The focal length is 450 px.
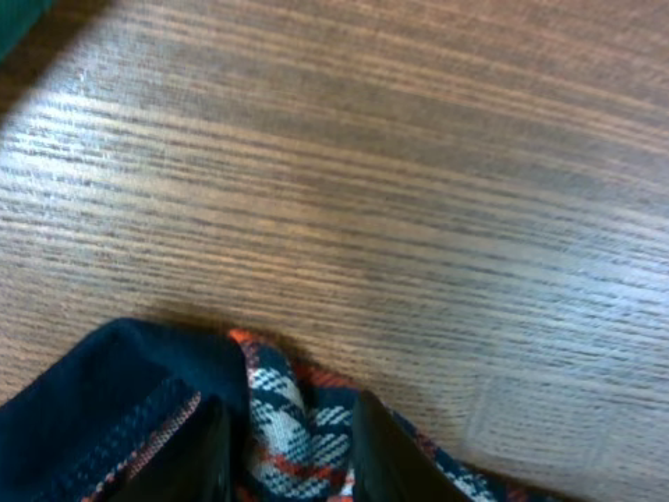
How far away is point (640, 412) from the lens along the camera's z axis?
12.6 cm

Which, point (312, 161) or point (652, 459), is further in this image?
point (652, 459)

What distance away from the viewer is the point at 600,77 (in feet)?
0.357

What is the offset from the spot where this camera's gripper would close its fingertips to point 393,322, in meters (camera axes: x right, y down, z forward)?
(0.023, -0.017, 0.014)

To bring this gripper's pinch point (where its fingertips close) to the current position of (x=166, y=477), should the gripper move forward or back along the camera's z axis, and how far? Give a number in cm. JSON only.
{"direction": "back", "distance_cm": 3.6}

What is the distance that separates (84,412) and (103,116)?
61 millimetres

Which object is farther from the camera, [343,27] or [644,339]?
[644,339]

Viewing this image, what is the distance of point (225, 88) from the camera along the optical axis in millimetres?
93

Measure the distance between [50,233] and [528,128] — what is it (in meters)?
0.109

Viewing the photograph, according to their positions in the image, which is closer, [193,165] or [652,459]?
[193,165]

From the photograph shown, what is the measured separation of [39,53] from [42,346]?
0.061 m

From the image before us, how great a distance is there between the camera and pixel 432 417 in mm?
115

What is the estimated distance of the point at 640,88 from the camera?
0.111m

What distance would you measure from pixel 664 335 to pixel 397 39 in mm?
101

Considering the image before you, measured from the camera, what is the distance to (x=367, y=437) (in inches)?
2.98

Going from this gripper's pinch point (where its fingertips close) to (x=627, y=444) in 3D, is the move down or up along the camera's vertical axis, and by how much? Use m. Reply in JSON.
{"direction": "down", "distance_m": 0.018}

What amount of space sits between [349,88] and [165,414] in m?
0.078

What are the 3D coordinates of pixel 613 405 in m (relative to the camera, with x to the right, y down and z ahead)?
(0.073, 0.040, 0.124)

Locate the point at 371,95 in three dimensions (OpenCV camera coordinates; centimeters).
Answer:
(0.8, -3.4, 9.9)

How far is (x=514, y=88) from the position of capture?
105 millimetres

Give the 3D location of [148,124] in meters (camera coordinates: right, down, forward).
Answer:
(-0.039, -0.026, 0.091)

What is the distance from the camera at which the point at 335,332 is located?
0.348 feet

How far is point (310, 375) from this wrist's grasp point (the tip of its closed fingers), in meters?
0.013

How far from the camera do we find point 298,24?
0.309 ft
